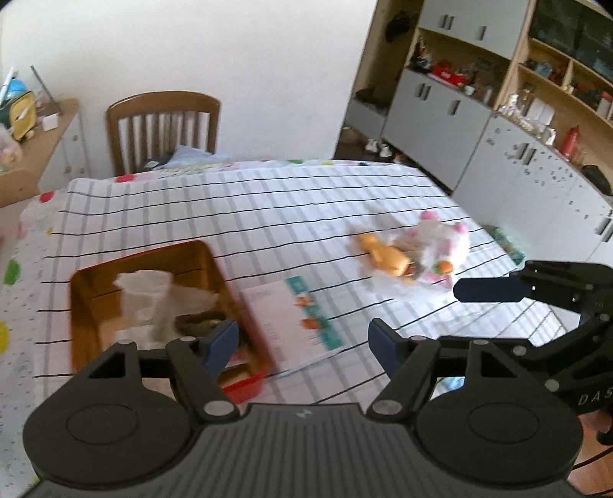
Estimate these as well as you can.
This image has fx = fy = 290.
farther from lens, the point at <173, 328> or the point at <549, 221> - the point at <549, 221>
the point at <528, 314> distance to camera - 45 cm
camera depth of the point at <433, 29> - 175 cm
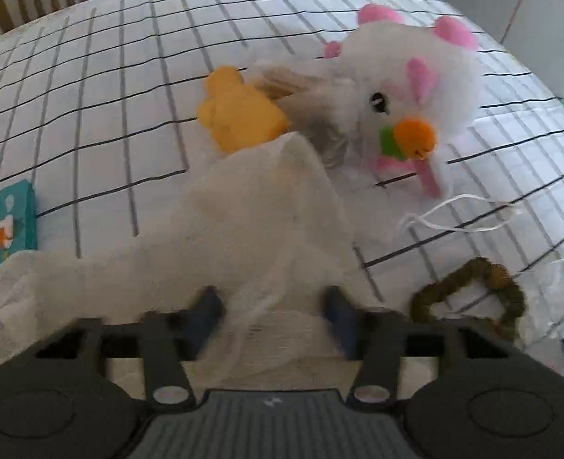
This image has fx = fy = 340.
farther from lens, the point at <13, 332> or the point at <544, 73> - the point at <544, 73>
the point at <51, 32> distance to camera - 30 cm
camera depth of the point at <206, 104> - 20 cm
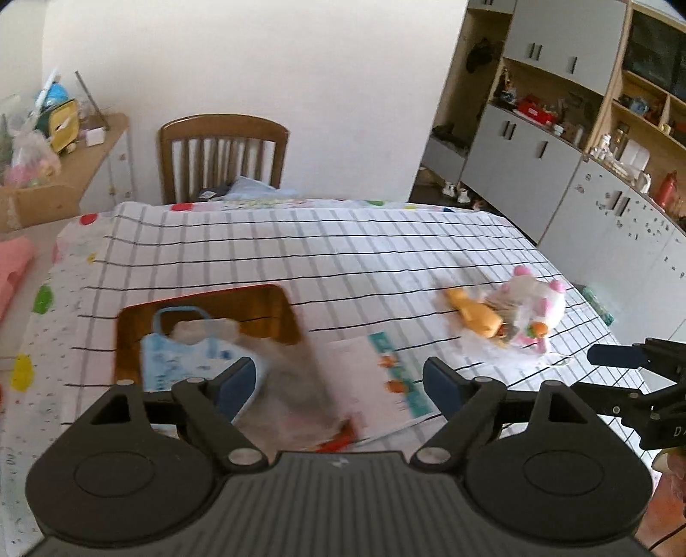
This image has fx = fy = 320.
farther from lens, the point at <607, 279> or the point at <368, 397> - the point at <607, 279>
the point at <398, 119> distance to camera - 127 cm
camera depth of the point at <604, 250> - 158 cm
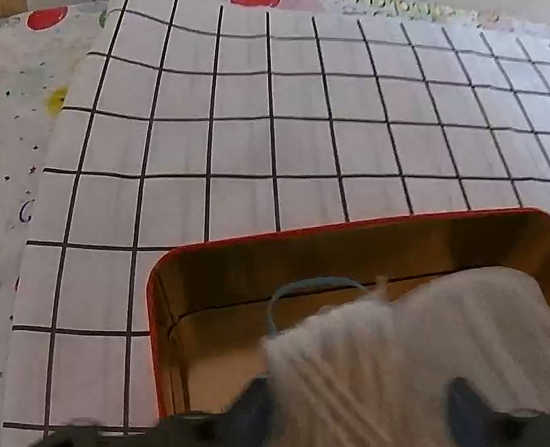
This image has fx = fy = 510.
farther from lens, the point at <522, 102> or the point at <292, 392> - the point at <522, 102>
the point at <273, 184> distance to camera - 29 cm
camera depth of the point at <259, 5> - 42 cm
